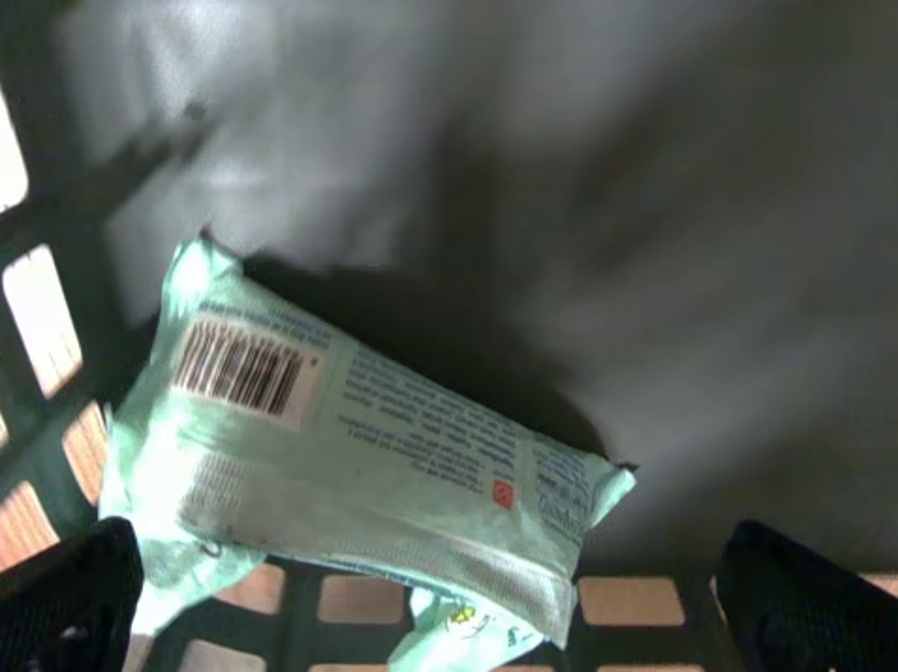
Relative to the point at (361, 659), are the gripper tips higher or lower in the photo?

Higher.

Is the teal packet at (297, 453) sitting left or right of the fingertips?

Left.

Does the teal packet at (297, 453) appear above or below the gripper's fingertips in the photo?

Above.

